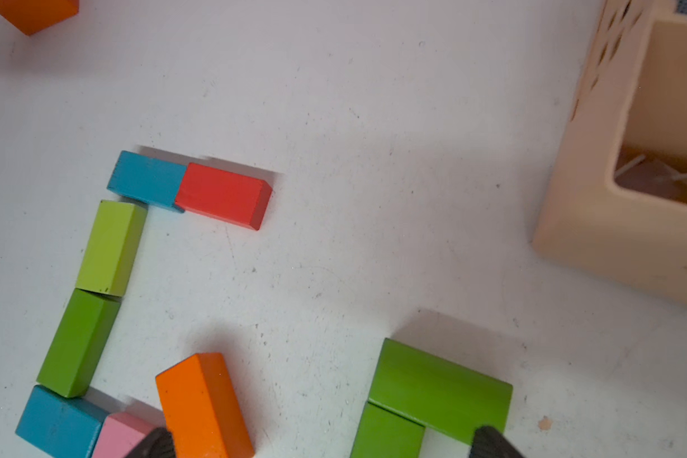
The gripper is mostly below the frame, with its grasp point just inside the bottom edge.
Question: Closer to the jaws, the skewed orange block or is it the green crosspiece?
Answer: the green crosspiece

